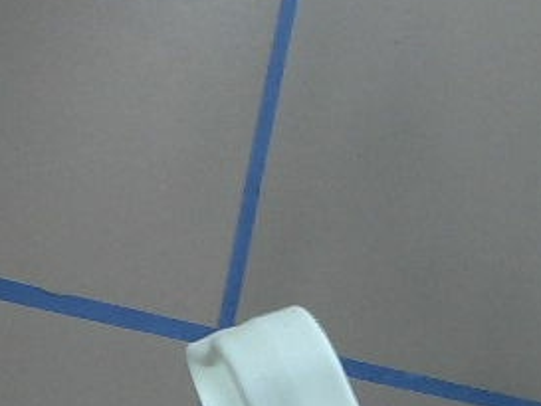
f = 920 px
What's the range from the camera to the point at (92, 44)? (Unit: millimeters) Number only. 444
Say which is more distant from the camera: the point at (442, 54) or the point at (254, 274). point at (442, 54)
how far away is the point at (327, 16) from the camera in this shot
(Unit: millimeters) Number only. 519
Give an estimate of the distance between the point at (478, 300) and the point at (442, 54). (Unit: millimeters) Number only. 146
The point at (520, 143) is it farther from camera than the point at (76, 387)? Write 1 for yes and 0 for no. 1
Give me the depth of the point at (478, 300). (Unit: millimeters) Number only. 568
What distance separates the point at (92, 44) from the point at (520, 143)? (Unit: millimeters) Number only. 281
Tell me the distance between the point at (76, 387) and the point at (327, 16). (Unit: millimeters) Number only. 243
